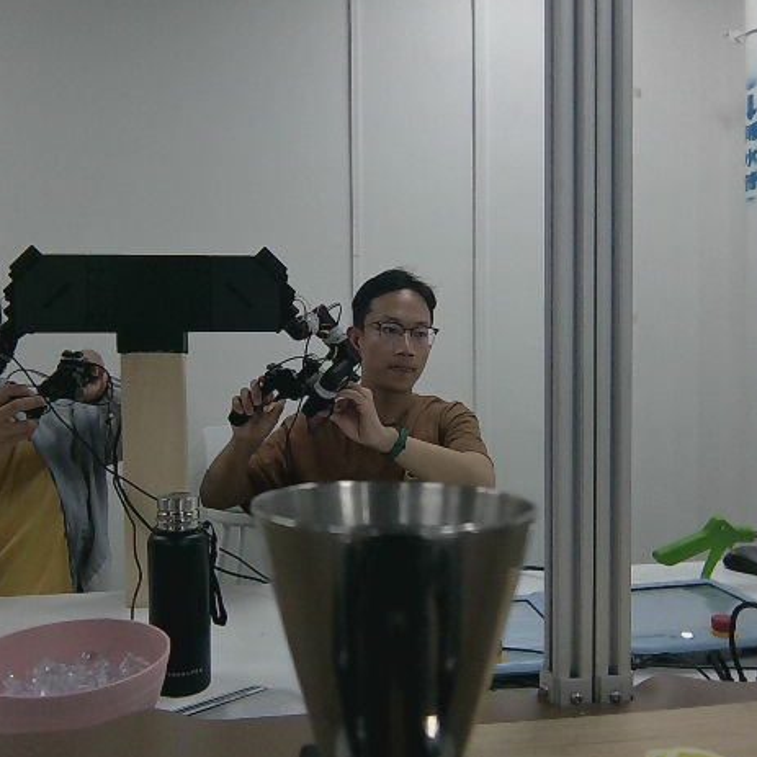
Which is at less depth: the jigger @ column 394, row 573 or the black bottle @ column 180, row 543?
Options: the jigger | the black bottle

the jigger

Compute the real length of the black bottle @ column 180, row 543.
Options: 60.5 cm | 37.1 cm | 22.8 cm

22.8 cm

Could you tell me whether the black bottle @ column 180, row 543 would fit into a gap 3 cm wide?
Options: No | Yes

No

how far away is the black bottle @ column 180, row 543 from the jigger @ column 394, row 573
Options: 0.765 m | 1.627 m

0.765 m

